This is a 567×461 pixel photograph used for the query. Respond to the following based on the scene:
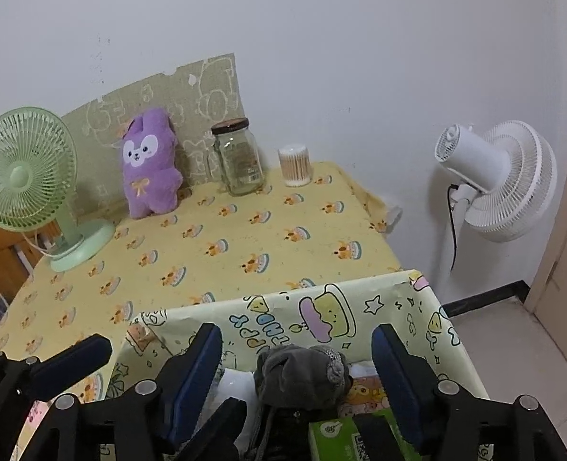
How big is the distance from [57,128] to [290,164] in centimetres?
42.3

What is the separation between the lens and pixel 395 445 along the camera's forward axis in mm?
111

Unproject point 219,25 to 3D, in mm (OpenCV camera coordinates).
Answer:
(-132, -419, 483)

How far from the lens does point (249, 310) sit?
6.75 inches

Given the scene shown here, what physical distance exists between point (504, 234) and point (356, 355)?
490mm

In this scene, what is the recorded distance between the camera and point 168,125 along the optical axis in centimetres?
54.4

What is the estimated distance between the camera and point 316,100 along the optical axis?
1.906 feet

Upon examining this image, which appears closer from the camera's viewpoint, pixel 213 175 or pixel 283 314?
pixel 283 314

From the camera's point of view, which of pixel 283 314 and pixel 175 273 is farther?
pixel 175 273

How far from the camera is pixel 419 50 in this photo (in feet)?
1.707

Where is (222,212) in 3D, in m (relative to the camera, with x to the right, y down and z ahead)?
(-0.107, -0.032, 0.509)

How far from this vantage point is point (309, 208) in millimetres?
466

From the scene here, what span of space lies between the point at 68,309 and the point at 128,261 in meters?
0.131

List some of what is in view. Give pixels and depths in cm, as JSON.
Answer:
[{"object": "white fan", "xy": [498, 180], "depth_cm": 47.9}, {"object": "green tissue pack", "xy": [355, 456], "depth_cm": 11.0}, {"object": "grey knitted cloth", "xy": [298, 378], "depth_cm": 15.1}]

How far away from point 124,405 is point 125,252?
459mm

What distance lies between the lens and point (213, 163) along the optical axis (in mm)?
637

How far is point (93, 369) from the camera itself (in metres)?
0.118
